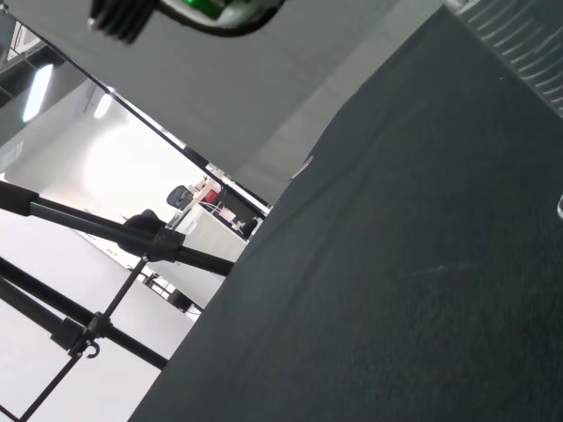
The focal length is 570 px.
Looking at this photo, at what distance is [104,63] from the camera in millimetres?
2272

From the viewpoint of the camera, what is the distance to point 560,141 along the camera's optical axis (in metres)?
0.20

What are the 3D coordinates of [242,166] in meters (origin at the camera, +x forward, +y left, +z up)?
(2.456, 0.165, 0.190)

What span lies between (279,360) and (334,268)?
6.1 cm

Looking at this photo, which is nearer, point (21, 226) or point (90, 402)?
point (90, 402)

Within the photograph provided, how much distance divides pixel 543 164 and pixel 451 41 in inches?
12.64

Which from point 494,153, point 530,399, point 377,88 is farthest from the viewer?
point 377,88

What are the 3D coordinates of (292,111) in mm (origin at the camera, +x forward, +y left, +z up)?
(2114, -42, 368)

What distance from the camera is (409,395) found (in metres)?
0.17

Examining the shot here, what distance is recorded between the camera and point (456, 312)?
0.597 ft

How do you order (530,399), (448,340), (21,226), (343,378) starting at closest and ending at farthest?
(530,399)
(448,340)
(343,378)
(21,226)

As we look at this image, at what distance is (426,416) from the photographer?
15.8 cm

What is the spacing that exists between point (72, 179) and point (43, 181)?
279mm

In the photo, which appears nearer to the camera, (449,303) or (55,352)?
(449,303)

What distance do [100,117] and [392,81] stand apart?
19.549 ft

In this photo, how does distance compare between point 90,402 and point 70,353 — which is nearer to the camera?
point 70,353

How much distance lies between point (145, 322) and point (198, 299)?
2.052 ft

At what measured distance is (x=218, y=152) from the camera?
243.7 centimetres

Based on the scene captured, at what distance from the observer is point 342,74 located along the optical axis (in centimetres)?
189.7

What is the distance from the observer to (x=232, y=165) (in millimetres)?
2469

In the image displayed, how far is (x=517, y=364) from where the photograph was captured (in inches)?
5.59

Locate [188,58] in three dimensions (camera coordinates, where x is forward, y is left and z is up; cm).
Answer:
(209.7, 33.9, 55.6)

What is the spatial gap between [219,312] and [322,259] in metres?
0.19
